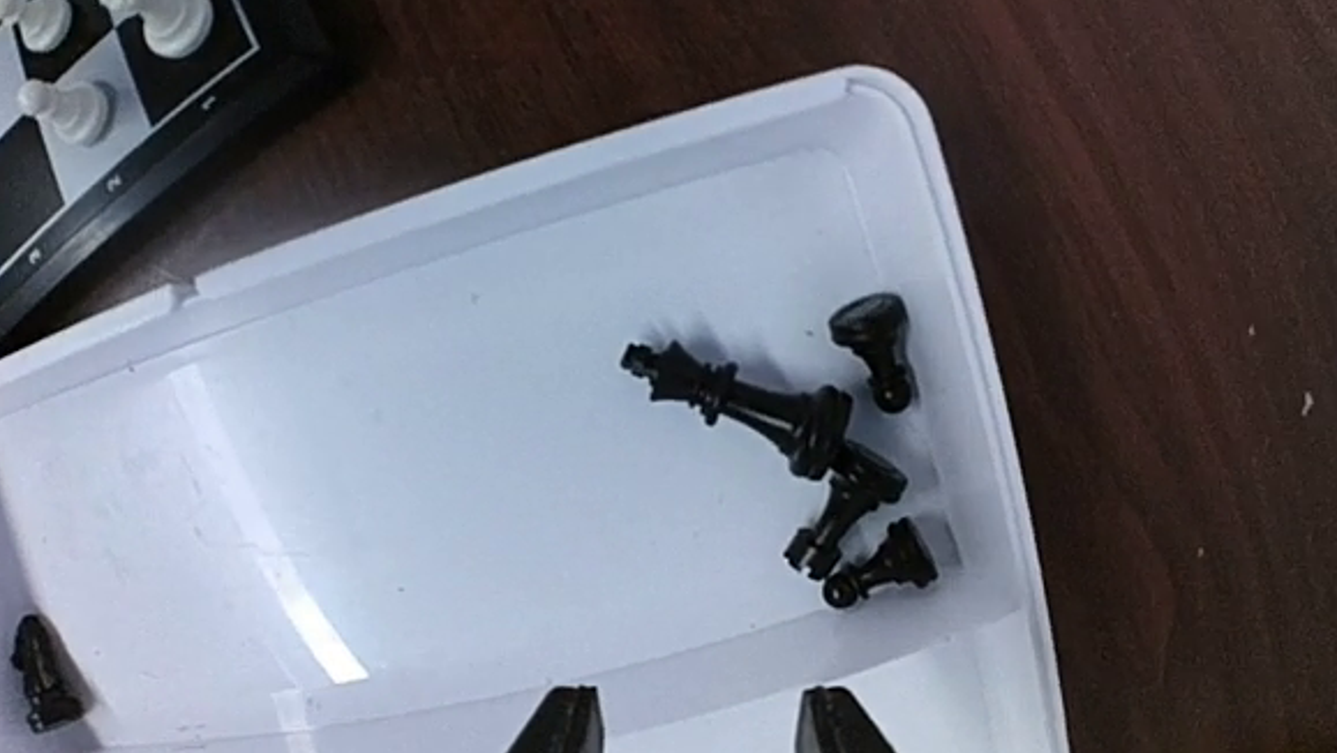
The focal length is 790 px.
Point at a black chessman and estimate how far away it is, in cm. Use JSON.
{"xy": [804, 428], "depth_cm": 15.4}
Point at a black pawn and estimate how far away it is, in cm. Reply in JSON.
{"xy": [871, 326], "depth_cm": 15.2}
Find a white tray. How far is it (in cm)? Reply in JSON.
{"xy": [342, 493], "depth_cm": 16.0}
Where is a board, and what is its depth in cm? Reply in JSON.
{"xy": [31, 204], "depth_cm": 14.6}
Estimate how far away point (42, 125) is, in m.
0.146
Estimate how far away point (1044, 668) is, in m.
0.128
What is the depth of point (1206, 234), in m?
0.171
